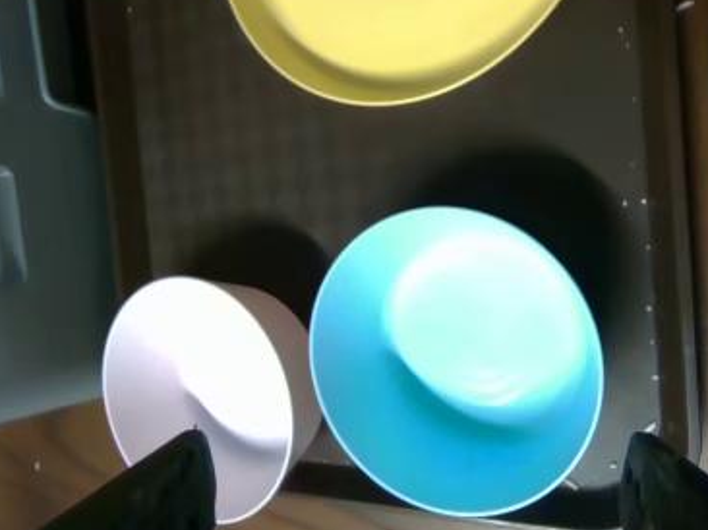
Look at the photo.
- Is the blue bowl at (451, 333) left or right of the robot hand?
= right
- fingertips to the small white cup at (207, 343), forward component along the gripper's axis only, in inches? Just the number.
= 8.5
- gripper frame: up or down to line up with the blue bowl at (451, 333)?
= down
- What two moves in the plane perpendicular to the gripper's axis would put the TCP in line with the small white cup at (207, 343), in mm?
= 111 left and 112 down
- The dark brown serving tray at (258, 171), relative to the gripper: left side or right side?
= left
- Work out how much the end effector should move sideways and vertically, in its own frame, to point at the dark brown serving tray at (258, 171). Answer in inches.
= 3.2 left and 0.9 down
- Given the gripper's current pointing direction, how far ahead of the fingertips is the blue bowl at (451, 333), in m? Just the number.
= 0.167
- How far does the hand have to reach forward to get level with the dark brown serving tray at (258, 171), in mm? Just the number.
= 242
